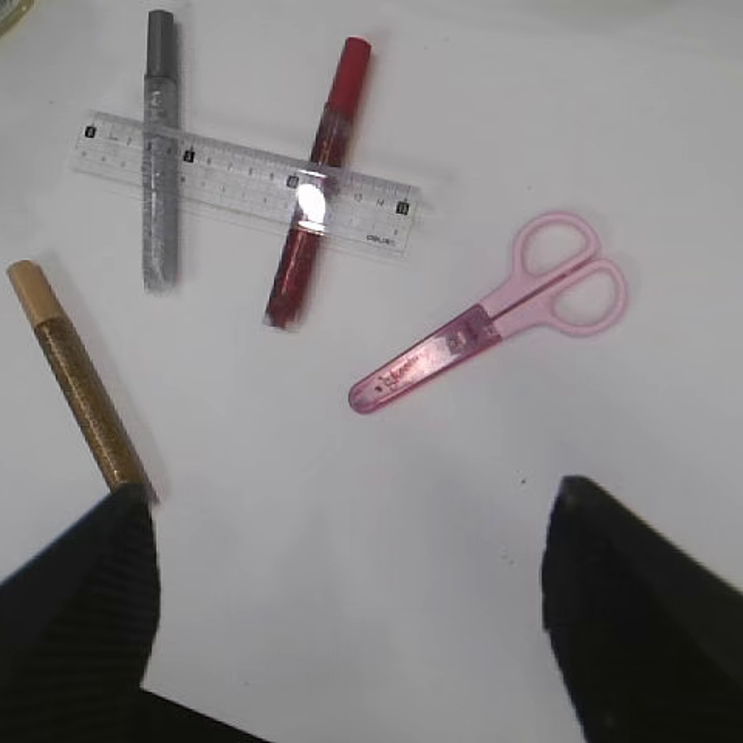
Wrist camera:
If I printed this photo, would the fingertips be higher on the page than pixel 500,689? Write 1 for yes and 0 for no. 1
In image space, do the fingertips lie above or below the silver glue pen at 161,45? below
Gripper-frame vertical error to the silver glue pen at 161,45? up: 5.2 cm
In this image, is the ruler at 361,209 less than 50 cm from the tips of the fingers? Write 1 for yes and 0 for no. 1
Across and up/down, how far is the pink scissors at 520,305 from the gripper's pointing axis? right: 7.6 cm, down: 4.3 cm
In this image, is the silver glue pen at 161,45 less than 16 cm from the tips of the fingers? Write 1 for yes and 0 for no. 0
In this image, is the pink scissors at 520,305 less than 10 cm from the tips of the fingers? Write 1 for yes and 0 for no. 0
